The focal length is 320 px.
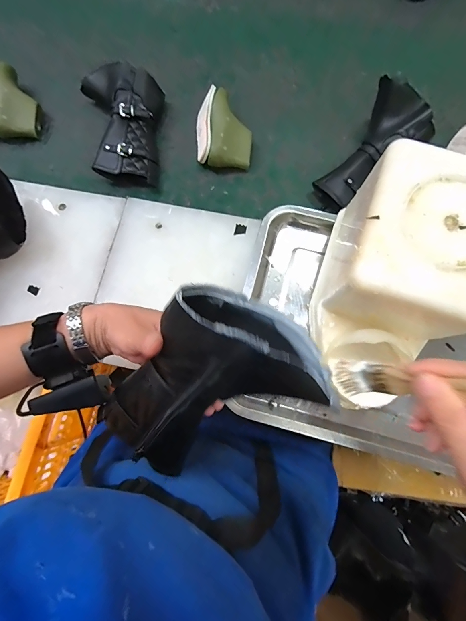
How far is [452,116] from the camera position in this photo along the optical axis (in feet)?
1.830

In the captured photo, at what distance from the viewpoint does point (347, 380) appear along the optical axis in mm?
249

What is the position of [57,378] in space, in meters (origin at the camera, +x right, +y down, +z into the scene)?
(-0.169, 0.065, 0.308)

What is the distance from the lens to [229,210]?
1.716 feet

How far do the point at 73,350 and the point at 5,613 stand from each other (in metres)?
0.191

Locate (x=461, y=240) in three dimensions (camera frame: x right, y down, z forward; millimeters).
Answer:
(192, -58, 270)

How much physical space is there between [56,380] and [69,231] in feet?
0.845

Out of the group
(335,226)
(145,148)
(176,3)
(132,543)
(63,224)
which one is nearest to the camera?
(132,543)

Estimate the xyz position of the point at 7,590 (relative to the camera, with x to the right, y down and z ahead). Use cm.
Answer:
(-10.1, 12.5, 14.3)

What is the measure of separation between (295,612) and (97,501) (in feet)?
0.762

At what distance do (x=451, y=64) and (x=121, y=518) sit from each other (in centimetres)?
84.7

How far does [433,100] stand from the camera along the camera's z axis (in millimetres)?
572

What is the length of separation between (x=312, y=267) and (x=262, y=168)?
0.214 metres

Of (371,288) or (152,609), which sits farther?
(371,288)

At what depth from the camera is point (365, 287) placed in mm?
275

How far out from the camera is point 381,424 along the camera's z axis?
0.392m

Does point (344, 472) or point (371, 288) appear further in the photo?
point (344, 472)

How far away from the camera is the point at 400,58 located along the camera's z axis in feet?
1.959

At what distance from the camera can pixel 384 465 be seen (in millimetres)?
518

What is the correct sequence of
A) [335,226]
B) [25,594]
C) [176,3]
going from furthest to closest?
[176,3]
[335,226]
[25,594]

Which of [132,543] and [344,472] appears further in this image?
[344,472]

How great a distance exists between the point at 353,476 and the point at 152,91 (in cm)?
71.1

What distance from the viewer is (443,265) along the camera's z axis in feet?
0.876
